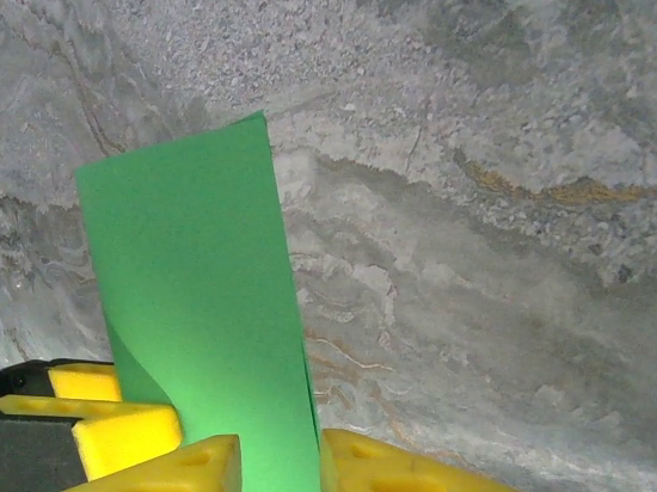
1. Is the paper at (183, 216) beyond where the jaws end up after a 6 centimetres advance along their pointing direction?
yep
2. What would it take, sideways and vertically, for the arm to point at the paper? Report lengths in cm. A rough figure will do. Don't use digits.
three centimetres left, then two centimetres up
